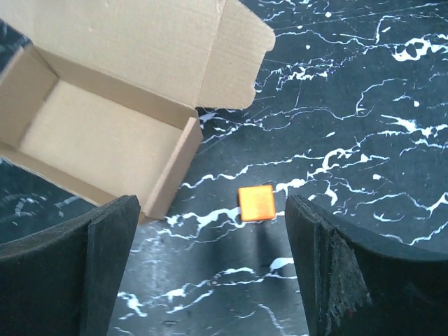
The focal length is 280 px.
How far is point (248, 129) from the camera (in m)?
0.280
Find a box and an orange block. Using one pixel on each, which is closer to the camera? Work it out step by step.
Box: at (100, 97), depth ≈ 29.4 cm
Orange block: at (257, 204), depth ≈ 23.4 cm
Depths: 23.4 < 29.4
Answer: orange block
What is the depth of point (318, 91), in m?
0.286
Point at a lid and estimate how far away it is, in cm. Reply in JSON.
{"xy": [192, 52], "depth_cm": 22.3}
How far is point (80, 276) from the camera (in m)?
0.091
